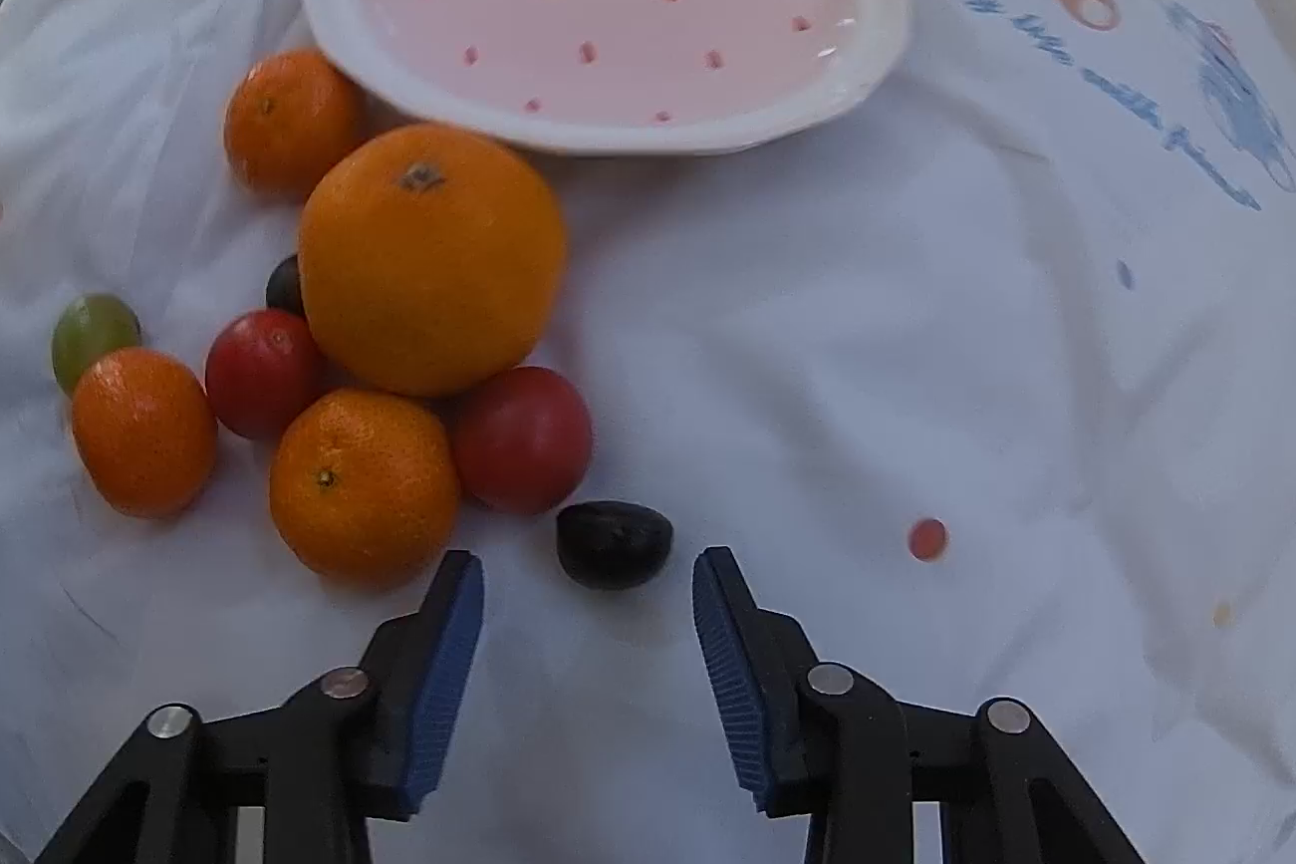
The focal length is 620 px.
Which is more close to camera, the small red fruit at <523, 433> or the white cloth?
small red fruit
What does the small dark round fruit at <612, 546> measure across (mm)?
24
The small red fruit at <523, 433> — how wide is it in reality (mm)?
30
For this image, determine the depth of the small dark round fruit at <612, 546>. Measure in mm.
123
